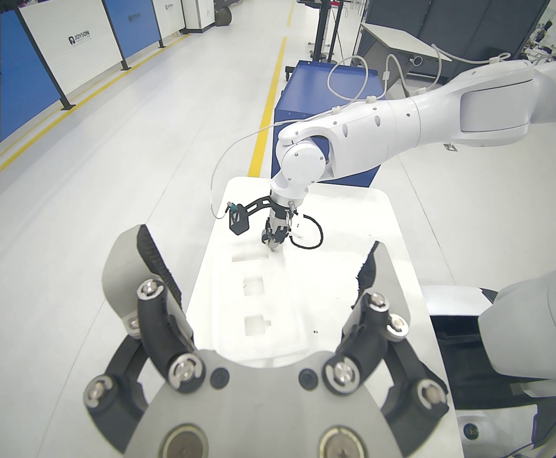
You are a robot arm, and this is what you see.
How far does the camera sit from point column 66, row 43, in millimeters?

around 2207 mm

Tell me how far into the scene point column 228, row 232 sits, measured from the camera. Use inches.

around 25.1 in

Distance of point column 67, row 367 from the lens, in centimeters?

around 86.1 cm

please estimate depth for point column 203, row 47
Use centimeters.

around 402.4 cm

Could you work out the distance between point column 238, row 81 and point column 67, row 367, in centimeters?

around 350.7 cm

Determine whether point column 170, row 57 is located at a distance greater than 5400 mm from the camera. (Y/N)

N

